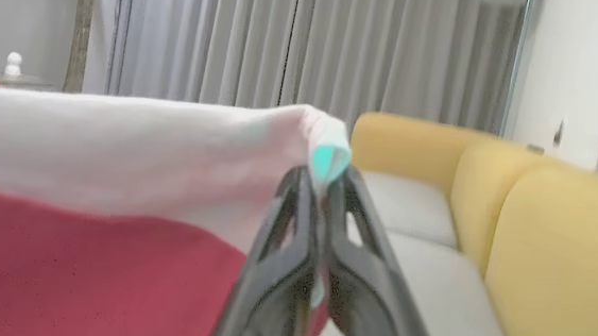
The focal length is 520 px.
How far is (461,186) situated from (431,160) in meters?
0.509

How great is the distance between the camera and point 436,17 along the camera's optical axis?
366.2 centimetres

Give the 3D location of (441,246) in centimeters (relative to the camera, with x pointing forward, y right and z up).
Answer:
(160.7, 43.6, -23.9)

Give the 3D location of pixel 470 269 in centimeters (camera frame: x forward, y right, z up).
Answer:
(145.1, 47.3, -28.0)

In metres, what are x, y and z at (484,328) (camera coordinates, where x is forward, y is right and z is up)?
(1.051, 0.371, -0.319)

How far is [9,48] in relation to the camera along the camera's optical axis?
122.30 inches

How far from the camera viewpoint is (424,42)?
369.8 cm

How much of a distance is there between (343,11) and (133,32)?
1.669 meters

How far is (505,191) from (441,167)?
49.32 inches

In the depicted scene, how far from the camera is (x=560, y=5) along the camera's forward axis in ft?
8.555

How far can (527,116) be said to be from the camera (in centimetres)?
289.7

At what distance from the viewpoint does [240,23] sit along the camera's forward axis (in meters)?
3.950

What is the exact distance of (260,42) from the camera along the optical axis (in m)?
3.933

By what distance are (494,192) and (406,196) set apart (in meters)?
0.691

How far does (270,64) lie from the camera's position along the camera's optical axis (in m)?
3.936

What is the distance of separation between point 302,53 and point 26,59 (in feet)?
6.017

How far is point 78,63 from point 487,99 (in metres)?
2.808

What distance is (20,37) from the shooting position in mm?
3184
